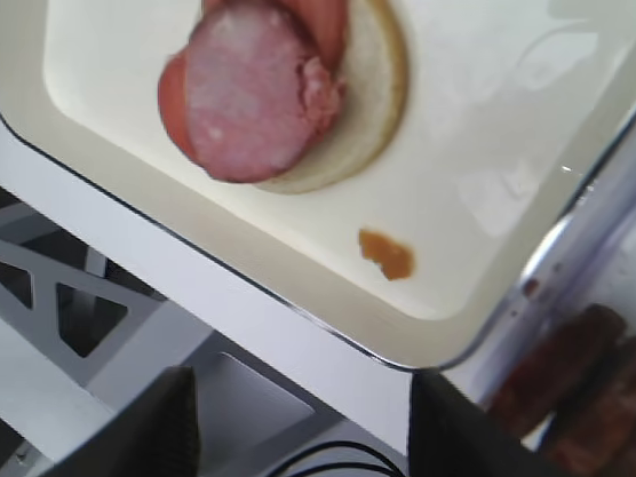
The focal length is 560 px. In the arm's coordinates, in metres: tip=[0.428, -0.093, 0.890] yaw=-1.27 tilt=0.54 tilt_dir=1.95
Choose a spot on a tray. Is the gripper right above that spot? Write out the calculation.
Tray: pixel (525, 88)
Going straight down, the gripper lands at: (456, 241)
Gap right in the picture ≈ 0.015 m
Gap up in the picture ≈ 0.056 m
Picture right, in the arm's axes = (cos(yaw), sin(yaw)) = (cos(-1.27), sin(-1.27)) = (0.296, -0.955)
Picture up, in the arm's axes = (-sin(yaw), cos(yaw)) = (0.955, 0.296)
Move = gap right · picture right + gap up · picture up = 0.015 · (0.296, -0.955) + 0.056 · (0.955, 0.296) = (0.058, 0.002) m
New position = tip + move = (0.428, -0.093) + (0.058, 0.002) = (0.486, -0.091) m
Distance to move = √(0.058² + 0.002²) = 0.058 m
Lined up (within 0.02 m)? 0.058 ≥ 0.02, so no
